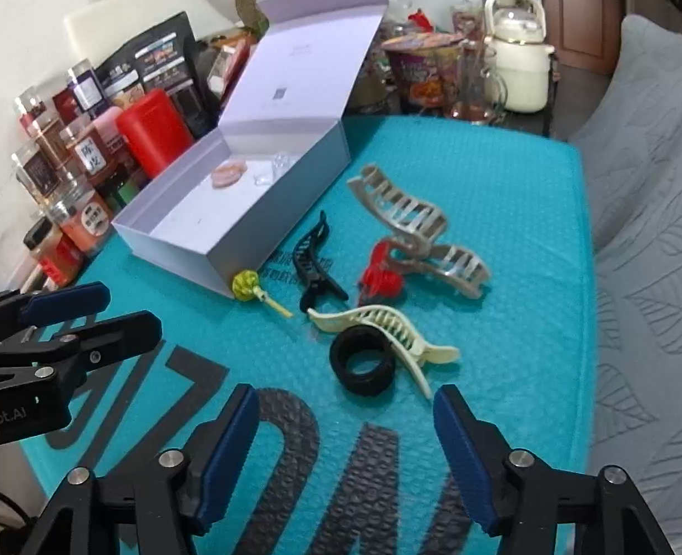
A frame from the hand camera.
### i need the depth for the spot at [443, 179]
1) 0.722 m 2) 3.373 m 3) 1.561 m 4) 0.334 m
4

### Out of the spot at [368, 531] and the spot at [226, 148], which one is the farther away?
1) the spot at [368, 531] 2) the spot at [226, 148]
2

### What's the distance from my viewpoint to the spot at [221, 30]?
1) 1.150 m 2) 0.819 m 3) 1.616 m 4) 0.583 m
4

### How far is the spot at [226, 148] located from the spot at [368, 531]?
1) 0.518 m 2) 0.868 m 3) 1.454 m
1

### How far apart, point to point, are the spot at [204, 50] and the spot at [347, 383]?
1) 3.498 m 2) 0.747 m 3) 1.616 m 4) 7.571 m
2

### Between the spot at [347, 383] and the spot at [141, 163], which is nearer the lens?
1) the spot at [347, 383] 2) the spot at [141, 163]
1

### Tell me the distance between the camera and the spot at [204, 50].
1) 0.587 m 2) 0.413 m 3) 0.290 m 4) 0.204 m
1

